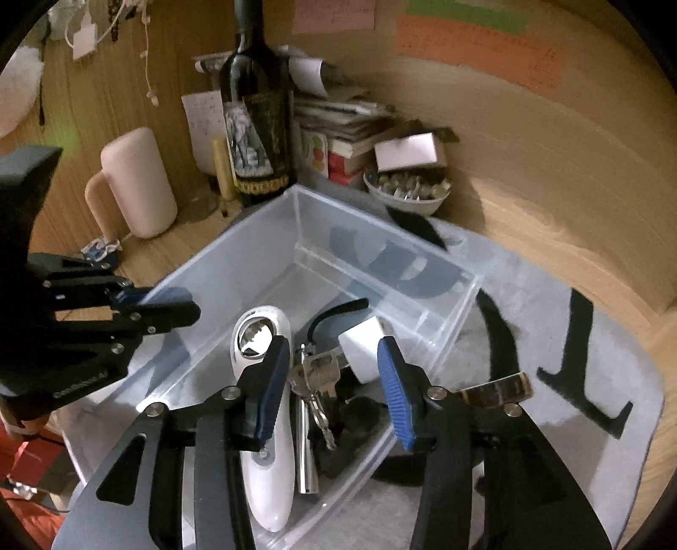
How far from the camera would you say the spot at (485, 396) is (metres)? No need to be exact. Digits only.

0.16

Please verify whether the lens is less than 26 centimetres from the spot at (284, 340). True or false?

true

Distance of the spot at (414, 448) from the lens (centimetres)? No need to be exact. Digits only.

6

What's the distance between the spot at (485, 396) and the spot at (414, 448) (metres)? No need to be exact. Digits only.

0.14

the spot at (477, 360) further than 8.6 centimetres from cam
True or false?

true

